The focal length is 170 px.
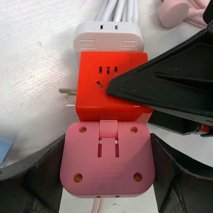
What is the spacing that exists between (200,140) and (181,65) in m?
0.191

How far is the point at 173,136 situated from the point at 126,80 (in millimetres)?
157

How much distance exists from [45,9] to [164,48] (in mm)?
157

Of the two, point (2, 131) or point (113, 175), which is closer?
point (113, 175)

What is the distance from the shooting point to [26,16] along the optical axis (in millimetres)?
183

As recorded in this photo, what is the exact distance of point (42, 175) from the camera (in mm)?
91

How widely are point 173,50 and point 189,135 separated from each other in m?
0.178

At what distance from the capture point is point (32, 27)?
0.607ft

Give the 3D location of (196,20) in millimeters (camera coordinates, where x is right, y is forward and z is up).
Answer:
(132, 242, 126)

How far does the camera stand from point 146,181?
0.371ft

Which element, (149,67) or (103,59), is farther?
(103,59)

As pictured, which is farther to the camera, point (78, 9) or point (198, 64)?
point (78, 9)

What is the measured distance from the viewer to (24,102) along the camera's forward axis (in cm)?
18.2

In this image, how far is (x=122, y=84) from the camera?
124 millimetres

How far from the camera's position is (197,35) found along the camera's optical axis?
0.367 ft

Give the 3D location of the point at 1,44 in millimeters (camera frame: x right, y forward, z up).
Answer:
(-102, 176, 61)

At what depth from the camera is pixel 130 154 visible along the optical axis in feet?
0.400
